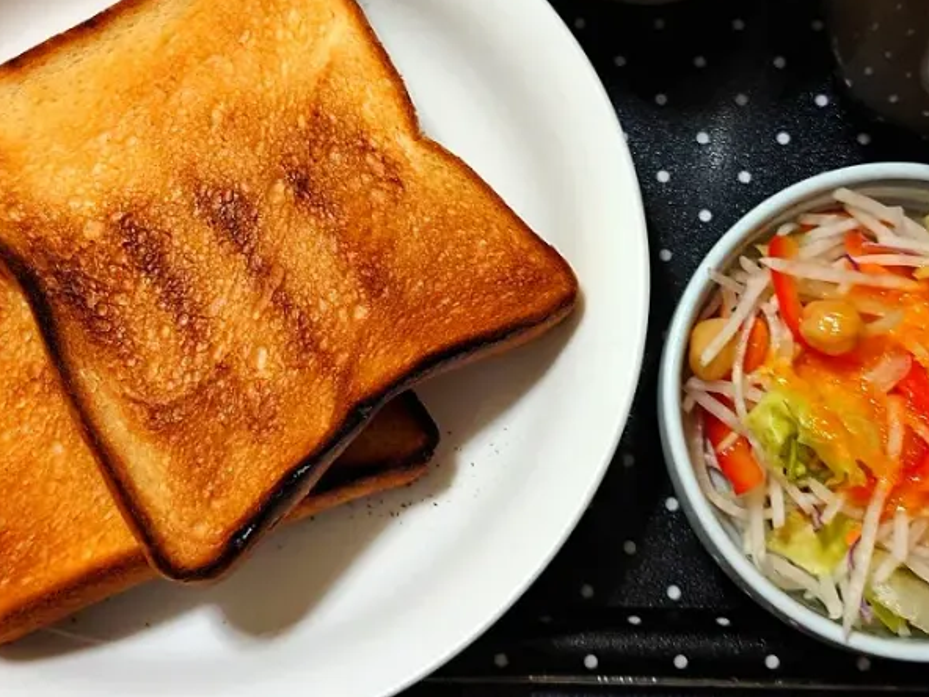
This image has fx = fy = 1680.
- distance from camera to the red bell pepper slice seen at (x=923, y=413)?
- around 40.9 cm
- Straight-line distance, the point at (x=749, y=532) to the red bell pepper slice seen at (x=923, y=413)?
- around 5.1 cm
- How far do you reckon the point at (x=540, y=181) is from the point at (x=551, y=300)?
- around 4.0 cm
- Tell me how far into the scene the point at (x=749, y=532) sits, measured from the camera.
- around 40.9 cm
